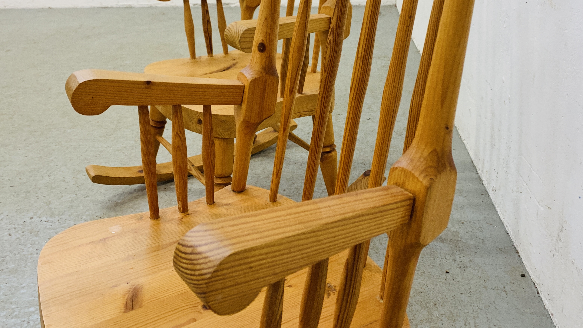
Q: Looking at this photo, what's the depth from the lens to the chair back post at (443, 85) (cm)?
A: 99.2
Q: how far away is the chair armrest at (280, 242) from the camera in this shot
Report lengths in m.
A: 0.838
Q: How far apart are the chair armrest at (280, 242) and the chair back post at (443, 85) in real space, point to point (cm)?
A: 30.3
